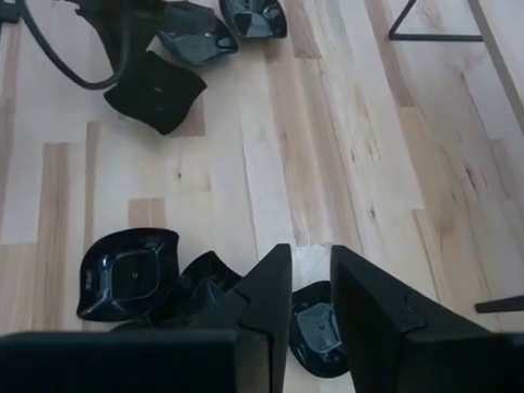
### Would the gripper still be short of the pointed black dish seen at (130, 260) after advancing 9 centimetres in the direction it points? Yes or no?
yes

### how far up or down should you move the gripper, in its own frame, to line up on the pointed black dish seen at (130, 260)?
down 12.2 centimetres

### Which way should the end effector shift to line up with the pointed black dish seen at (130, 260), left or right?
left

